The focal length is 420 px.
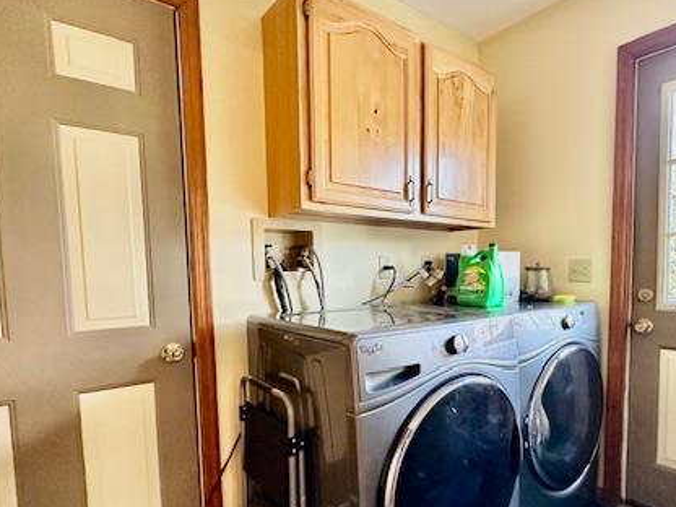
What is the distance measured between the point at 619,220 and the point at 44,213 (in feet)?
6.81

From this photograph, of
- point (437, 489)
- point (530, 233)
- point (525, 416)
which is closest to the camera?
point (437, 489)

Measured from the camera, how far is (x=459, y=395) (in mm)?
1099

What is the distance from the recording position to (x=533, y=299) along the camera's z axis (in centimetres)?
186

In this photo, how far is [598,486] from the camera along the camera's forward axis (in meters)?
1.66

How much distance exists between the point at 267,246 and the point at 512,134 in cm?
144

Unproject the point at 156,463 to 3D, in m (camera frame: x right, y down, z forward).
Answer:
(-0.60, 0.73, 1.47)

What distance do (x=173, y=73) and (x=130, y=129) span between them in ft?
0.81

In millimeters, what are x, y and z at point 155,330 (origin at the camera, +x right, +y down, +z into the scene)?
(-590, 275, 1500)

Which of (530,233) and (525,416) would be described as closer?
(525,416)

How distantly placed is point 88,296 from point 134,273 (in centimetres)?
14

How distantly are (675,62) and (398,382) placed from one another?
1.75 m

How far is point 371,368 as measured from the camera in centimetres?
98

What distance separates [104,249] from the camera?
145 cm

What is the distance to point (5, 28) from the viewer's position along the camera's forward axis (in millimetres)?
1374

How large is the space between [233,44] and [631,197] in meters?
1.70

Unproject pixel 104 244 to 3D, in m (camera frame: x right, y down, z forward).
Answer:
(-0.70, -0.01, 1.45)

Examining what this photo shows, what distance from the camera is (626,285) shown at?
164cm

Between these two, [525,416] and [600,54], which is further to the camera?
[600,54]

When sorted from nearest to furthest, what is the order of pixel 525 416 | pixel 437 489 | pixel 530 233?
pixel 437 489 < pixel 525 416 < pixel 530 233

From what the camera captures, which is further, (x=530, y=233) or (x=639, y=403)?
(x=530, y=233)

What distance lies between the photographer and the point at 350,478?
0.97 metres

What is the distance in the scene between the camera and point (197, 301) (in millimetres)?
1553
